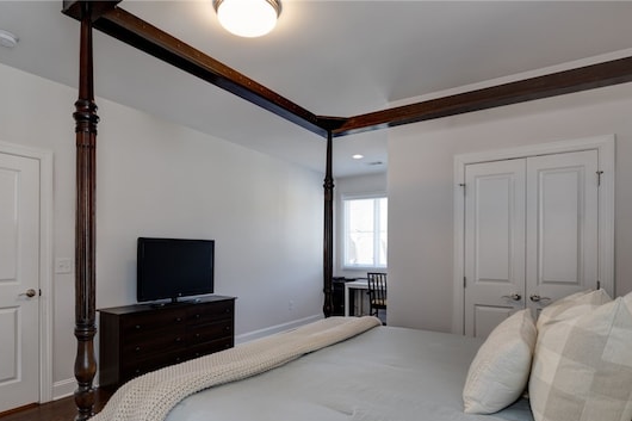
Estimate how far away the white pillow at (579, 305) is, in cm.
154.4
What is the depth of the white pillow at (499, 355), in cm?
121.8
